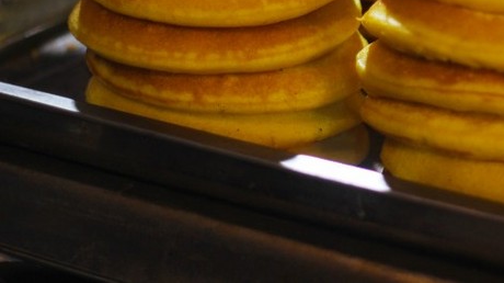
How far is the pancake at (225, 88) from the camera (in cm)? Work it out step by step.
Edges: (86, 64), (364, 44)
True span ≈ 10.2 cm
Span in the image = √((364 − 86)² + (64 − 44)²) = 279 px
Focal length ≈ 2100 px
Distance = focal length × true span / span in the image = 2100 × 10.2 / 279 = 76.8 cm
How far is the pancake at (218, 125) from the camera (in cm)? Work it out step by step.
Edges: (85, 97), (360, 123)
True span ≈ 10.2 cm
Span in the image = √((360 − 85)² + (123 − 97)²) = 276 px
Distance = focal length × true span / span in the image = 2100 × 10.2 / 276 = 77.6 cm
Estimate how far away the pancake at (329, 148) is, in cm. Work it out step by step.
Edges: (296, 154), (366, 127)
True span ≈ 2.8 cm
Span in the image = √((366 − 296)² + (154 − 127)²) = 75 px
Distance = focal length × true span / span in the image = 2100 × 2.8 / 75 = 78.4 cm
